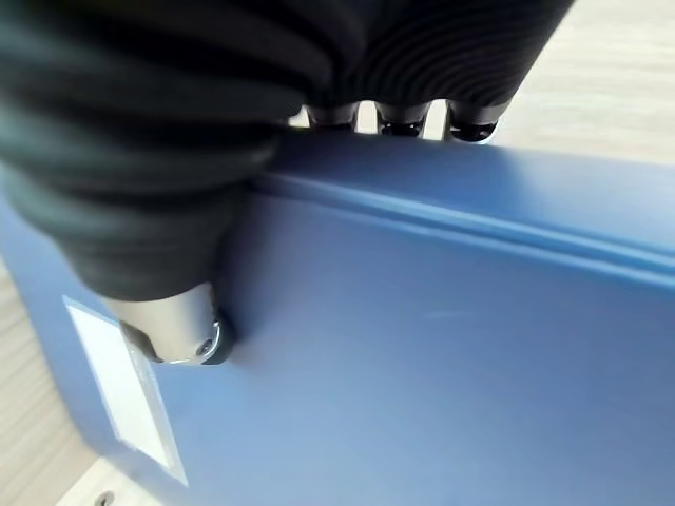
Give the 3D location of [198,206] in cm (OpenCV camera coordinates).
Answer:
(-2.3, -1.2, 6.3)

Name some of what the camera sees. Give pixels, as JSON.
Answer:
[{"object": "white label", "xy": [127, 396]}, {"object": "blue folder", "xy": [443, 368]}]

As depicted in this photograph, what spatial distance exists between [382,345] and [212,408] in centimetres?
7.5

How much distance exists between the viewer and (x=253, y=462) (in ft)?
0.393

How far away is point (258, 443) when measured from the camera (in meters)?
0.113

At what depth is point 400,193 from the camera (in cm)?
6.2

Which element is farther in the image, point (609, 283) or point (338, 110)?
point (338, 110)

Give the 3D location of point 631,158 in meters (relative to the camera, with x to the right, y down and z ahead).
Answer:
(0.213, -0.077, 0.226)

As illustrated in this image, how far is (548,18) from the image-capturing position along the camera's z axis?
5.7 cm

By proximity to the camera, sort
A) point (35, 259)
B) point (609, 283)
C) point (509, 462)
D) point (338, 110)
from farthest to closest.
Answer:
point (35, 259) → point (338, 110) → point (509, 462) → point (609, 283)

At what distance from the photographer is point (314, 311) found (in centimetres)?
7.9

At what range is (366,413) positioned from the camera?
0.084 meters

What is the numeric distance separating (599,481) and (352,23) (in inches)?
3.72

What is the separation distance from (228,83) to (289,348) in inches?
2.43

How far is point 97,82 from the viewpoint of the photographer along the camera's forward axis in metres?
0.043

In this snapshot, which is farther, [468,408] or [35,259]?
[35,259]

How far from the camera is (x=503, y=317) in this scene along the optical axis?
0.060 m
